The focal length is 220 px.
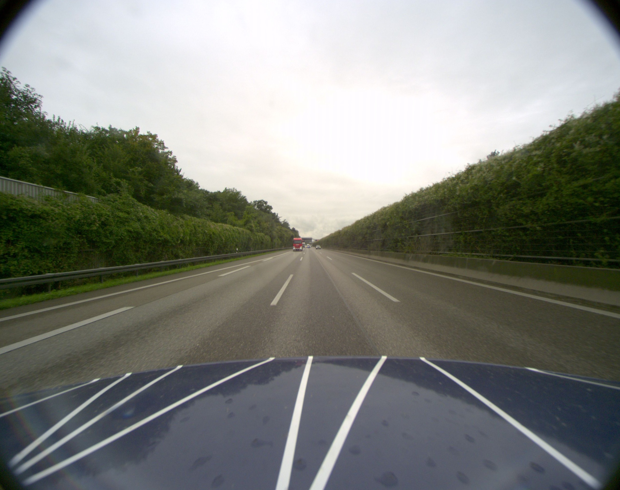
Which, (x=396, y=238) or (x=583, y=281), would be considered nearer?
(x=583, y=281)

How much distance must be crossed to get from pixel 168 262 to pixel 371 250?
756 inches

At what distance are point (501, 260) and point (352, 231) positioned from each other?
26.4m

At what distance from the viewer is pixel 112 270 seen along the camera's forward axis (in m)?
10.4

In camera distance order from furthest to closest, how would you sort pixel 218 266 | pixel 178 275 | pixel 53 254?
pixel 218 266
pixel 178 275
pixel 53 254

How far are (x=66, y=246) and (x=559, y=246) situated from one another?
18324 mm

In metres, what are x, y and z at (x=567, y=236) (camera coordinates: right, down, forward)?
(7.14, -0.29, 6.07)

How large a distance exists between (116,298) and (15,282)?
290cm

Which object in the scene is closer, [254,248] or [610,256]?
[610,256]

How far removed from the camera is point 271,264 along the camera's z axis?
19.6 meters

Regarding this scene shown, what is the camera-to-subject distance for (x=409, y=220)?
1559 cm

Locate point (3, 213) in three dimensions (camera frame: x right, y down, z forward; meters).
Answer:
(-10.59, -1.16, 7.50)

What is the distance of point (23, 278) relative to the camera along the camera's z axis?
26.6 ft

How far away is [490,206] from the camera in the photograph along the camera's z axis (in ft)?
27.6

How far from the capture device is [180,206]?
1854cm

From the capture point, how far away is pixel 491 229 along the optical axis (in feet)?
28.0

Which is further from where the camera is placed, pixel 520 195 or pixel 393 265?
pixel 393 265

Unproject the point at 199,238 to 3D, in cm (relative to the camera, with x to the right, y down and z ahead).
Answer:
(-1045, -87, 2032)

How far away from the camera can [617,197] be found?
16.2 feet

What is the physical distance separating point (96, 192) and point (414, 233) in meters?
19.4

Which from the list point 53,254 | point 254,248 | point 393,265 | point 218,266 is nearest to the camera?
point 53,254

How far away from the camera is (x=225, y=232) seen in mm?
27332

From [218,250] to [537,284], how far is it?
2674 cm
